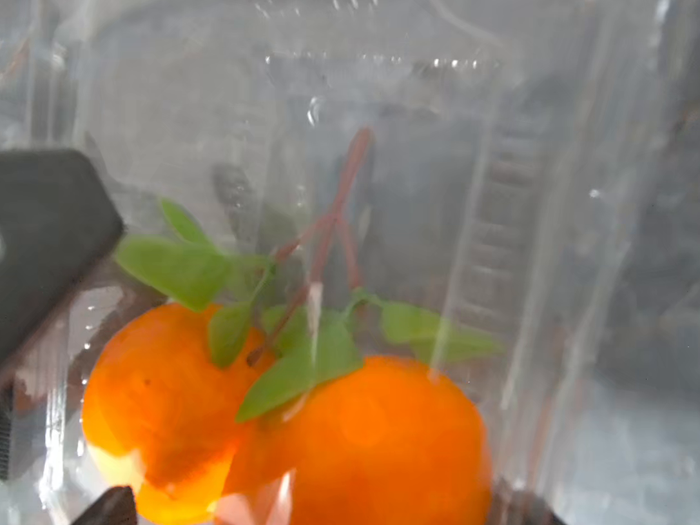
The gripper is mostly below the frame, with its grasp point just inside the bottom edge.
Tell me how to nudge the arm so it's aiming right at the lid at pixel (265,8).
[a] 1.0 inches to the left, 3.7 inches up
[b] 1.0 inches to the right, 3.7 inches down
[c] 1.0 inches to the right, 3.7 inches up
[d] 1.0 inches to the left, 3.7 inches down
[a]
